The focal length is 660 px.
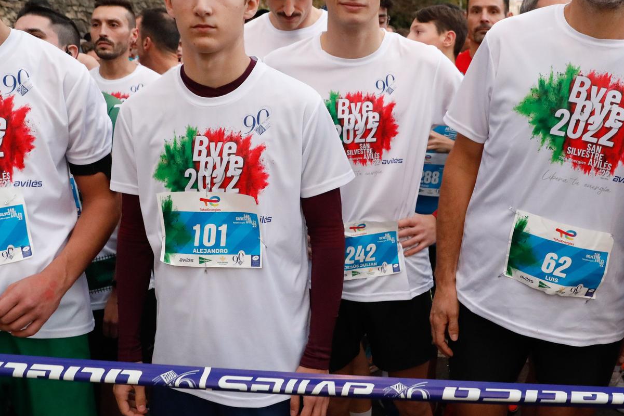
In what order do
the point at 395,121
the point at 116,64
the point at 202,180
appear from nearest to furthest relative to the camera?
1. the point at 202,180
2. the point at 395,121
3. the point at 116,64

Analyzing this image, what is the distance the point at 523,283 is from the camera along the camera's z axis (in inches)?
84.9

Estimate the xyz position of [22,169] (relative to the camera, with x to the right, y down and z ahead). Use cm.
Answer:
(-90, -12, 213)

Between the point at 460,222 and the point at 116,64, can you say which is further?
the point at 116,64

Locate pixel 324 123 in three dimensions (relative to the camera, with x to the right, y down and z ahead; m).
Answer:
(0.04, -0.27, 2.08)

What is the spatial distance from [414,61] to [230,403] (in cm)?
147

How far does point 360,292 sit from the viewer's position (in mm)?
2508

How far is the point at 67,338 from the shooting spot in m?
2.26

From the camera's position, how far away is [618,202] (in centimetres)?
202

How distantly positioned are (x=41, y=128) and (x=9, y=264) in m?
0.43

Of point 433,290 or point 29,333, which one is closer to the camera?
point 29,333

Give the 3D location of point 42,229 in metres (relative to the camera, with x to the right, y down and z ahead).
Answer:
(-0.85, 0.06, 2.18)

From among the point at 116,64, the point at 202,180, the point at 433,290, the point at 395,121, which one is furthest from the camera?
the point at 116,64

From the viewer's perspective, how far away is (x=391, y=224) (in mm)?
2517

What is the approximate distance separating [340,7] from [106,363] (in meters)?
1.52

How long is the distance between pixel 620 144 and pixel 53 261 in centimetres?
183

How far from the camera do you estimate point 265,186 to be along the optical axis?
201cm

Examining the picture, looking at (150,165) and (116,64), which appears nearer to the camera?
(150,165)

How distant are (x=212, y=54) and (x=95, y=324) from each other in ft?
5.06

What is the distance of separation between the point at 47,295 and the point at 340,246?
0.91m

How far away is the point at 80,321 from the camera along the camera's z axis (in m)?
2.29

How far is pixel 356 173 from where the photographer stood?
2511 mm

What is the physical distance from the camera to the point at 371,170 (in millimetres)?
2510
